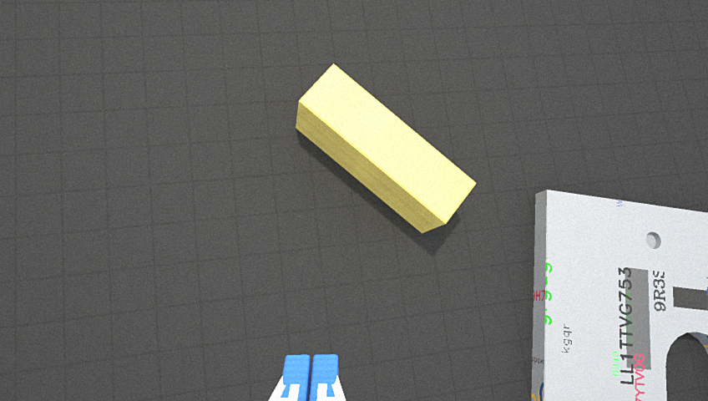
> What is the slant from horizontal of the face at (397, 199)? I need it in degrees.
90
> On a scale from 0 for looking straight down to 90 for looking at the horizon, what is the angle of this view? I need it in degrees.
14
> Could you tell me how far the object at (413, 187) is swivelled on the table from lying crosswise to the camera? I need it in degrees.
39
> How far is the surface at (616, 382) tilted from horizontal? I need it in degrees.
0
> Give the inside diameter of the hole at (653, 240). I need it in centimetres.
0.9
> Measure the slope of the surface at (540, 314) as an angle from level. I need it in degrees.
90
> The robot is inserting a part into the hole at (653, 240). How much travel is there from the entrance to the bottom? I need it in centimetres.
0.4
